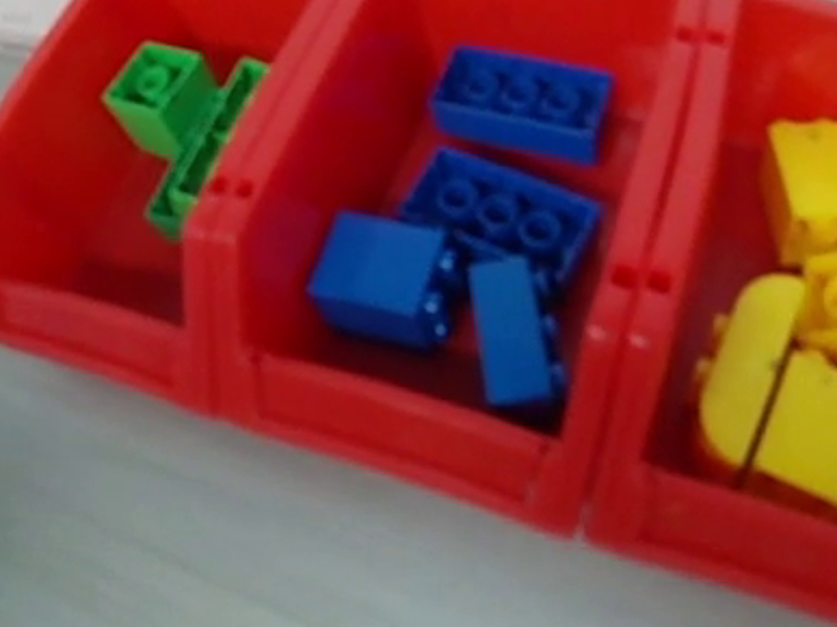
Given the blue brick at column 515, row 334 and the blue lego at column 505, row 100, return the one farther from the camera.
The blue lego.
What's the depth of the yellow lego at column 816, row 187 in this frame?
Approx. 10.0 inches.
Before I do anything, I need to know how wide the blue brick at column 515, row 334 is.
Approx. 0.9 inches.
